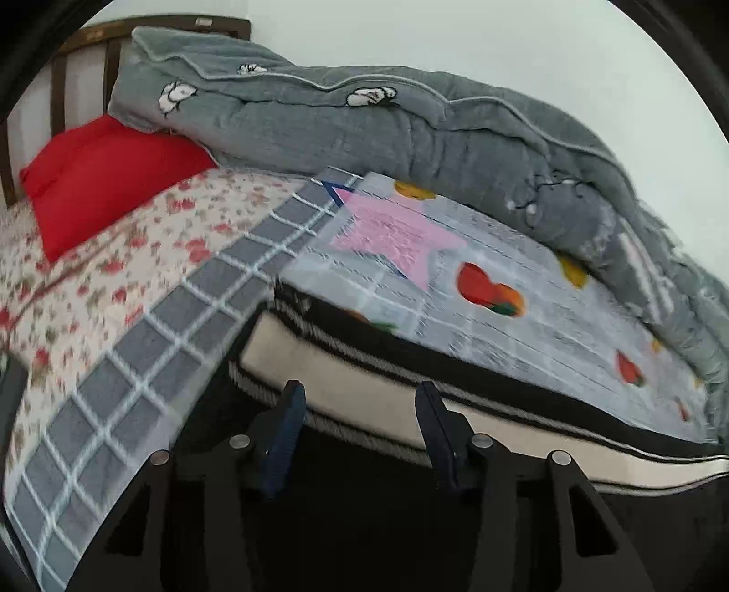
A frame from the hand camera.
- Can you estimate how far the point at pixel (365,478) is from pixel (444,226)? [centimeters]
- Somewhere around 27.0 centimetres.
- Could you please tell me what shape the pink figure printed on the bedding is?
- A star
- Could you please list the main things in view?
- Red cushion, grey bedding, floral sheet, dark striped fabric, wooden headboard
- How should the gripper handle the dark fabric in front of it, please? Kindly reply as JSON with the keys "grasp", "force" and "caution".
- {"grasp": "pinch a fold of the fabric between the fingers", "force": "gentle but firm", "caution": "lift slowly and avoid catching the bedding underneath"}
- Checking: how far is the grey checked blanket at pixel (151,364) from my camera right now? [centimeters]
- Estimated at 13.5 centimetres.
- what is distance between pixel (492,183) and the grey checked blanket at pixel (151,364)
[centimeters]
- Just about 41.2 centimetres.
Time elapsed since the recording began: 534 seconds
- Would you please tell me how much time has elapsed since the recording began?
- 534 seconds
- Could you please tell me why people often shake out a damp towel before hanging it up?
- Shaking it out loosens the fibres and reduces creases, so it dries softer and more evenly.
